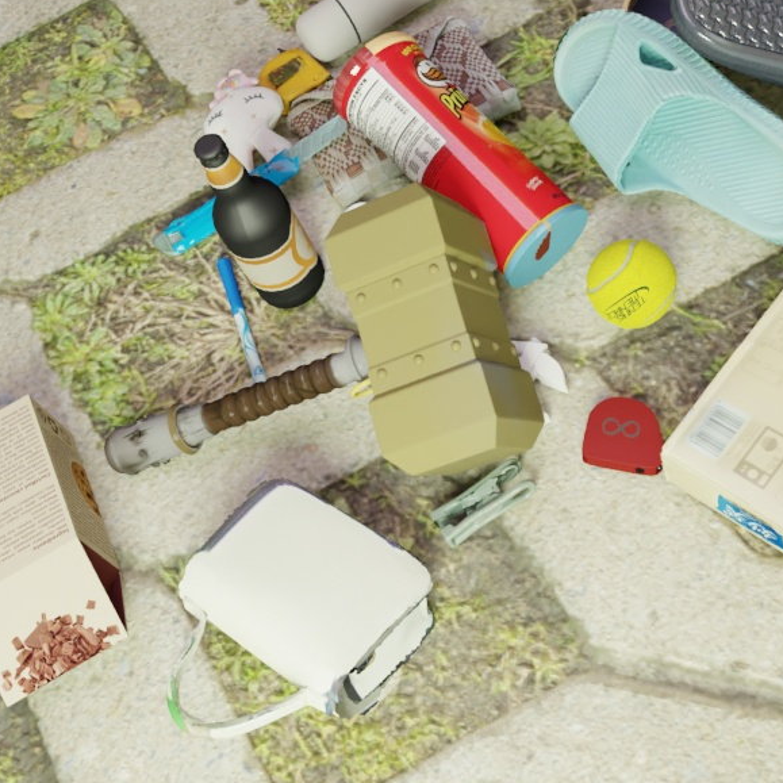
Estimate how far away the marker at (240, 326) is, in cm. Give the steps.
Opposite edges: (222, 255), (260, 382)
Real span parallel to the image plane ≈ 10.8 cm
Span in the image = √((260 - 222)² + (382 - 255)²) = 133 px
Focal length ≈ 1240 px
Depth = focal length · real span / span in the image = 1240 · 10.8 / 133 = 100.7 cm
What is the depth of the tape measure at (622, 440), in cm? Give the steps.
Opposite edges: (582, 438), (663, 438)
Real span parallel to the image plane ≈ 5.7 cm
Span in the image = 663 - 582 = 81 px
Depth = focal length · real span / span in the image = 1240 · 5.7 / 81 = 87.3 cm
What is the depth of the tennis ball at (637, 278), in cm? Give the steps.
Opposite edges: (585, 281), (677, 281)
Real span parallel to the image plane ≈ 6.8 cm
Span in the image = 677 - 585 = 92 px
Depth = focal length · real span / span in the image = 1240 · 6.8 / 92 = 91.7 cm
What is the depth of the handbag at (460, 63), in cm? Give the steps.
Opposite edges: (304, 162), (495, 63)
Real span parallel to the image plane ≈ 18.7 cm
Span in the image = √((495 - 304)² + (162 - 63)²) = 215 px
Depth = focal length · real span / span in the image = 1240 · 18.7 / 215 = 107.9 cm
